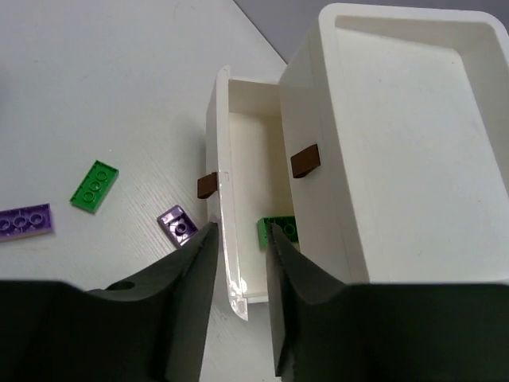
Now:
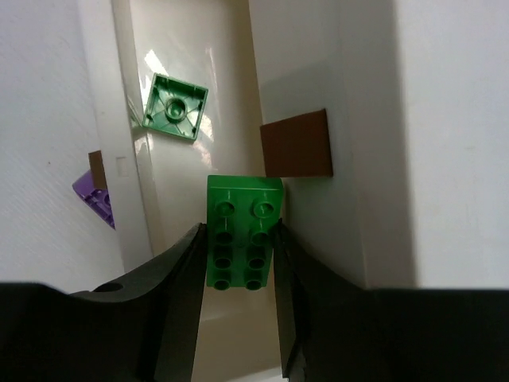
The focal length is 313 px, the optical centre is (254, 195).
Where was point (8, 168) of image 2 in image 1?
[120, 204]
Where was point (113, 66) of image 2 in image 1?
[226, 136]
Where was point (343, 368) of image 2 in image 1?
on the gripper
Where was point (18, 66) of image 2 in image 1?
[139, 150]
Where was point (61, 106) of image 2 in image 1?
[158, 173]
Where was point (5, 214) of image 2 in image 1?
[111, 232]
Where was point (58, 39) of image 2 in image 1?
[163, 139]
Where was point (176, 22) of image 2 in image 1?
[238, 130]
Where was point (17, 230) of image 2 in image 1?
[115, 243]
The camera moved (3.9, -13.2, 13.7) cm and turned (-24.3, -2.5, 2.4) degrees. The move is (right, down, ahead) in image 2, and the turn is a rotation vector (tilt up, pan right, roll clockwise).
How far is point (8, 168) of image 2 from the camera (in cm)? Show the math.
In image 1: (120, 204)
Lens distortion: small
Without the rotation = (120, 204) rotated by (24.3, 2.5, -2.4) degrees = (124, 72)
Parallax in x = 124 − 8 = 116 px
Pixels from centre = 124 − 254 = -130 px
Depth = (focal length × move right − pixels from centre × move ahead) / parallax = (313 × 3.9 − (-130) × 13.7) / 116 = (1220.7 − (-1781)) / 116 = 3001.7 / 116 = 25.9 cm
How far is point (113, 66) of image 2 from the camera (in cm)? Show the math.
In image 1: (226, 136)
Lens distortion: small
Without the rotation = (226, 136) rotated by (24.3, 2.5, -2.4) degrees = (230, -22)
Parallax in x = 230 − 113 = 117 px
Pixels from centre = 230 − 254 = -24 px
Depth = (focal length × move right − pixels from centre × move ahead) / parallax = (313 × 3.9 − (-24) × 13.7) / 117 = (1220.7 − (-328.8)) / 117 = 1549.5 / 117 = 13.2 cm
